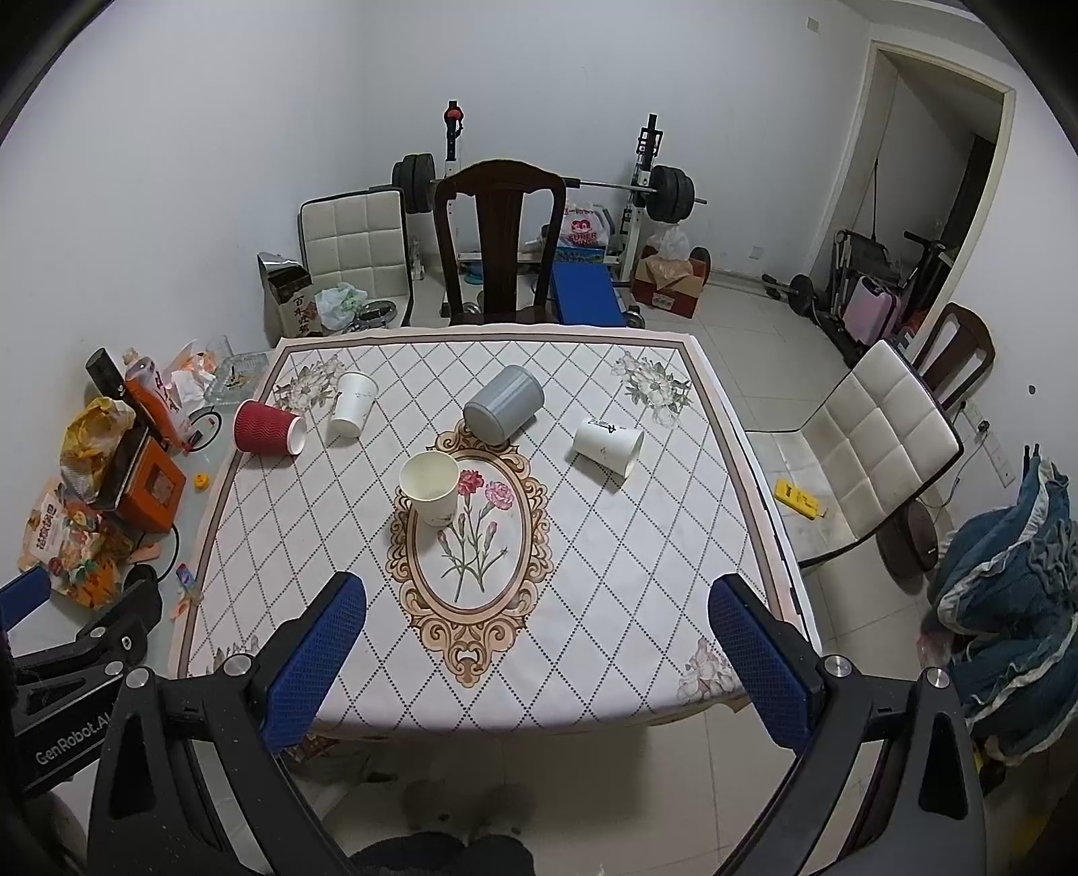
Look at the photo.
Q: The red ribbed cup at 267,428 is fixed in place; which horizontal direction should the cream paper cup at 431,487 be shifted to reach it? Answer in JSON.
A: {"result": "left"}
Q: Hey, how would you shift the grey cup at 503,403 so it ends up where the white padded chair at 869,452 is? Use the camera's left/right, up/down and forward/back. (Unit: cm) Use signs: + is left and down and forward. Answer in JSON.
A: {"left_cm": -93.9, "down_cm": 6.5, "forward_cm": 26.3}
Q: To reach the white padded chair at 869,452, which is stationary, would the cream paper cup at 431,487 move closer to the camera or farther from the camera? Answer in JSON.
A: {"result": "farther"}
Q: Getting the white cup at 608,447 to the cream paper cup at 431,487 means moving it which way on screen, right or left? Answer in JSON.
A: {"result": "left"}
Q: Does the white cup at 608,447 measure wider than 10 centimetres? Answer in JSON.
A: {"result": false}
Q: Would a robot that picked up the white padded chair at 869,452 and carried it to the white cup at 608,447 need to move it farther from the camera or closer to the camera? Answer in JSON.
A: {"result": "closer"}
